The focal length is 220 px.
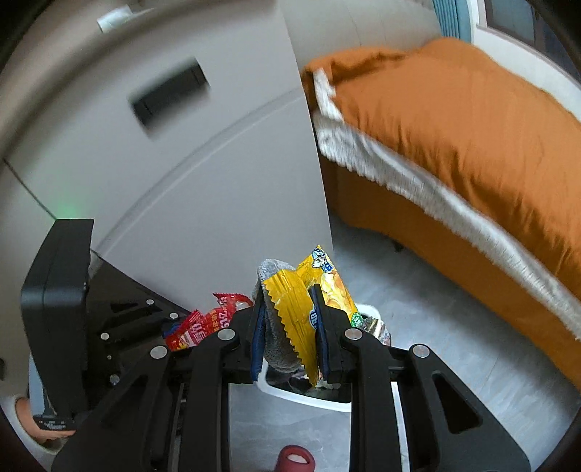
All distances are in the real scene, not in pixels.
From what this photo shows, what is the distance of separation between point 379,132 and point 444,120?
5.82 inches

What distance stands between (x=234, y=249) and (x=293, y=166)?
154 mm

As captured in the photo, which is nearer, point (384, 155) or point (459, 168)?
point (459, 168)

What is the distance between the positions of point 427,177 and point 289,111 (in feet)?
0.886

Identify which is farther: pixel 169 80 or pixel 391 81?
pixel 391 81

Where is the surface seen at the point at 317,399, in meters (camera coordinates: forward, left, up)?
(0.317, -0.050, -0.285)

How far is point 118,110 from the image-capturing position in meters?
0.124

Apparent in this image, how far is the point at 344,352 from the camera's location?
7.0 centimetres

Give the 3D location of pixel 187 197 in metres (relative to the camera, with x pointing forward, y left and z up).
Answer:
(0.229, 0.113, 0.046)

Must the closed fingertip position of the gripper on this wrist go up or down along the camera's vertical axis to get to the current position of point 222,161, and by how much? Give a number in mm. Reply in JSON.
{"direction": "up", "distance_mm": 124}

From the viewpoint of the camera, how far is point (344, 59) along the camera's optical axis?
1.347ft

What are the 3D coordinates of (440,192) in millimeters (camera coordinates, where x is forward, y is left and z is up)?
(336, -278, 84)

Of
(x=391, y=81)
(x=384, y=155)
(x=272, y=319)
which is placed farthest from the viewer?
(x=391, y=81)

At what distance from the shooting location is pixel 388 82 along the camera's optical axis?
42.0 centimetres

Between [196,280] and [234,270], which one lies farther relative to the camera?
[234,270]

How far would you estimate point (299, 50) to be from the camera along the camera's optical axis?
1.278 feet

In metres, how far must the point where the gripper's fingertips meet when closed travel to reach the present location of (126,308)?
0.139

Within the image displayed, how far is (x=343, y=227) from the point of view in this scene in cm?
84.4

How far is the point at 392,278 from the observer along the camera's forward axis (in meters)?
0.685

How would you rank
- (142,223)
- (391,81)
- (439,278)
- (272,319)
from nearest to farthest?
1. (272,319)
2. (142,223)
3. (391,81)
4. (439,278)

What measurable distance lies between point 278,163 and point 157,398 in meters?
0.300

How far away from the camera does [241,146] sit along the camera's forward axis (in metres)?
0.243

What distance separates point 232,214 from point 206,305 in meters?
0.163

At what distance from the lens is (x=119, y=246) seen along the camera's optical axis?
18.9 centimetres

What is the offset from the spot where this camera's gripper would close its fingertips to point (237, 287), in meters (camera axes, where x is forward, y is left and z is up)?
(0.250, 0.092, -0.049)

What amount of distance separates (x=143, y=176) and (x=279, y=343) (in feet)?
0.636

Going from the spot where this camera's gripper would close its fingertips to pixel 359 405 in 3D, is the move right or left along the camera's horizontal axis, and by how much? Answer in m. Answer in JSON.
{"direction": "right", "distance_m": 0.018}
